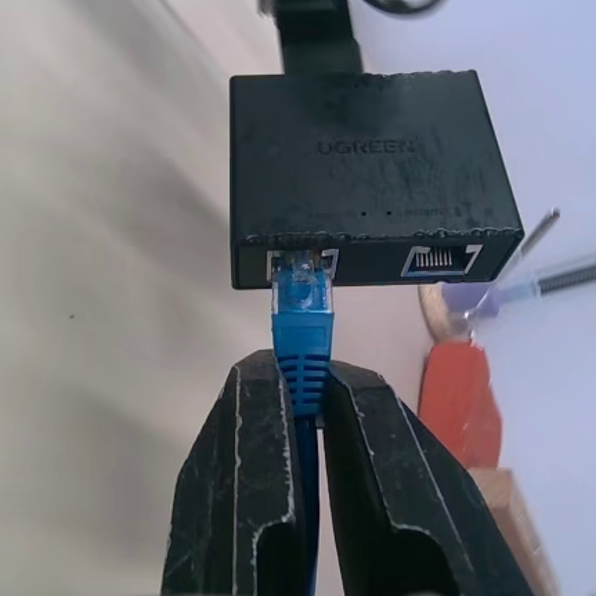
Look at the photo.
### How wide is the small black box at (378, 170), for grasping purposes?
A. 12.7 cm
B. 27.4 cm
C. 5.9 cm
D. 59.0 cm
C

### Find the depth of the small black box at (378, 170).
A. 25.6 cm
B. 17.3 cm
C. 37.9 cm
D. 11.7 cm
D

